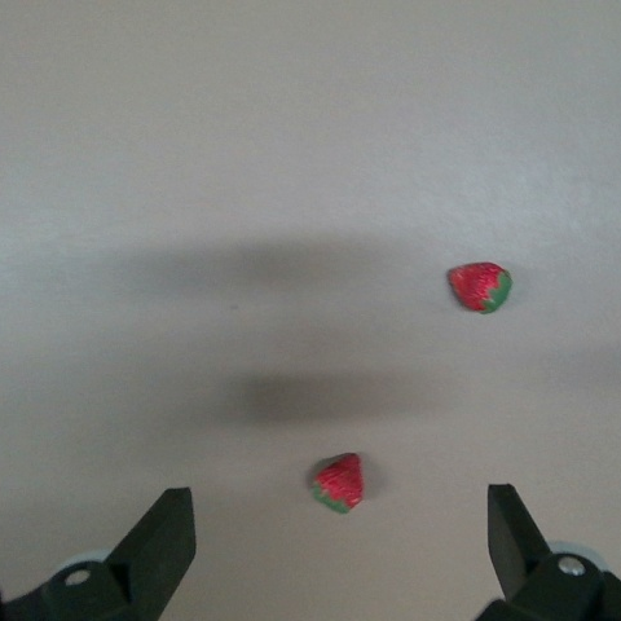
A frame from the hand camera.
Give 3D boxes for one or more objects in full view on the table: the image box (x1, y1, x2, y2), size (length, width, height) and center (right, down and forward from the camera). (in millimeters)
red strawberry: [448, 263, 512, 314]; [32, 30, 25]; [105, -15, 301] mm
red strawberry: [312, 453, 364, 514]; [32, 27, 27]; [20, 115, 331] mm

